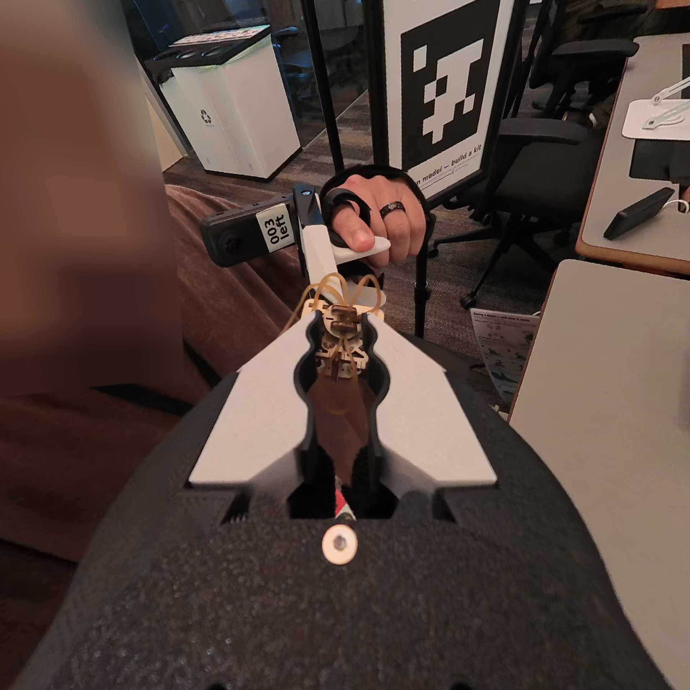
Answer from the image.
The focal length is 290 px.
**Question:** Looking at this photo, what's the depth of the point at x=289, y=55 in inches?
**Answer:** About 102.3 inches

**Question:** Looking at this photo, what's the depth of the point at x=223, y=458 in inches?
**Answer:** About 2.7 inches

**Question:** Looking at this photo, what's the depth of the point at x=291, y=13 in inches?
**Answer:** About 110.1 inches

